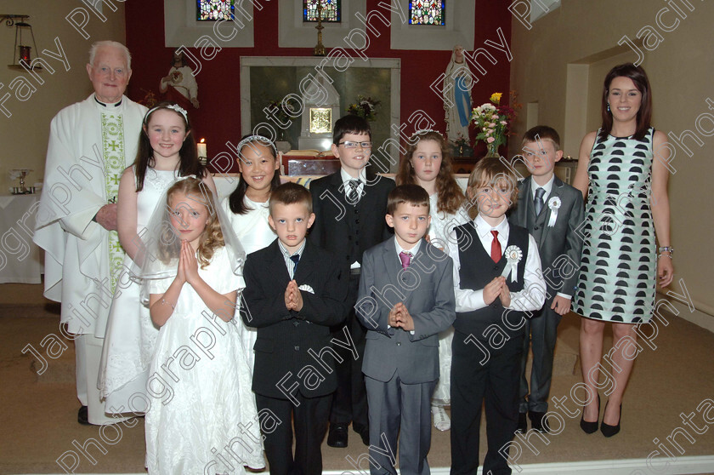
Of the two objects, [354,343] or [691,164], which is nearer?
[354,343]

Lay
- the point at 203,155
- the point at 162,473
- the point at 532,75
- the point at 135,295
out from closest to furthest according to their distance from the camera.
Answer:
the point at 162,473 < the point at 135,295 < the point at 203,155 < the point at 532,75

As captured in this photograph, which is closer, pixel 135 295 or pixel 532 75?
pixel 135 295

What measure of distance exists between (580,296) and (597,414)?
0.63 m

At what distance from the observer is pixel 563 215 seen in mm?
2553

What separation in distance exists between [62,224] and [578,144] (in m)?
7.19

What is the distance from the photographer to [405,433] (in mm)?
2129

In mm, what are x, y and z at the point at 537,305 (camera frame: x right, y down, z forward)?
(745, 279, 2211)

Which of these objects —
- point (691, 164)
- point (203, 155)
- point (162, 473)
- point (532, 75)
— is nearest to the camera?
point (162, 473)

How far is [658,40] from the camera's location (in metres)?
5.50

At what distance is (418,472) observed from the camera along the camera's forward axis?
2.13 m

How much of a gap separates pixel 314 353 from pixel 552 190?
1381 mm

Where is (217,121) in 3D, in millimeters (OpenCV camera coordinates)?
(-2746, -2278, 10523)

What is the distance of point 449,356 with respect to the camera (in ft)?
9.45

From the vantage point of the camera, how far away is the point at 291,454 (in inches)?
85.4

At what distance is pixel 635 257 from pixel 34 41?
712cm

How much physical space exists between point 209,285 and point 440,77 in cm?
934

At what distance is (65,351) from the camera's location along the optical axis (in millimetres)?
3703

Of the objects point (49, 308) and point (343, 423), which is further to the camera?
point (49, 308)

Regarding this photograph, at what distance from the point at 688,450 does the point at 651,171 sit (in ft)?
4.56

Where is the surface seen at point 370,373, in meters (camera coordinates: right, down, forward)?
(0.05, 0.54, 2.13)

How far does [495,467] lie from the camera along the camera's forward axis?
223 centimetres

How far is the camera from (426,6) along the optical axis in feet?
35.1
